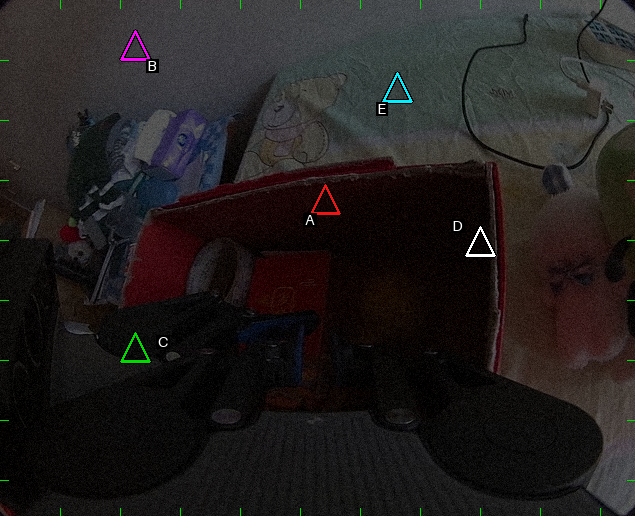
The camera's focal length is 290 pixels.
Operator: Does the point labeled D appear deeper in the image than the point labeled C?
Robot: Yes.
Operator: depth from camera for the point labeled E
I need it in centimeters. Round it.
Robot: I'd say 34 cm.
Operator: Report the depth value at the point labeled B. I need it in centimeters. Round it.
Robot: It's 43 cm away.
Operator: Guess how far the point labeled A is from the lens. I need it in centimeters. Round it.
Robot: The camera is 18 cm from the point labeled A.
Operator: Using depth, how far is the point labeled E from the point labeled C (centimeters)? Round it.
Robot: approx 40 cm
